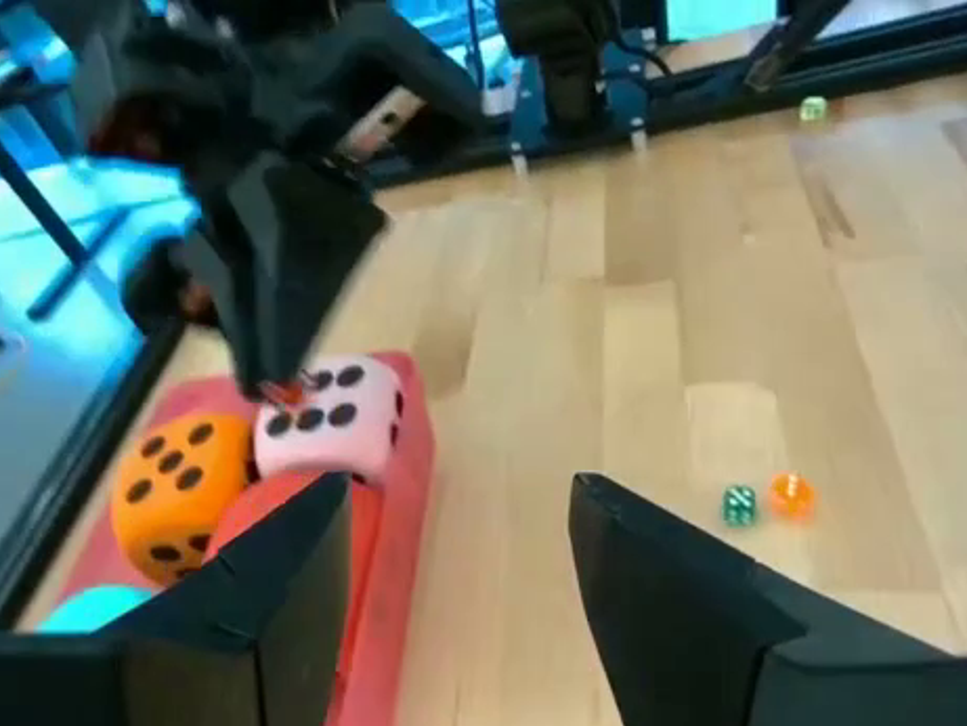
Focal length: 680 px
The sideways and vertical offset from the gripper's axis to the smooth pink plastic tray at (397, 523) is 0.01 metres left and 0.13 metres down.
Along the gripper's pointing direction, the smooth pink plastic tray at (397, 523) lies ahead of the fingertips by 0.21 metres.
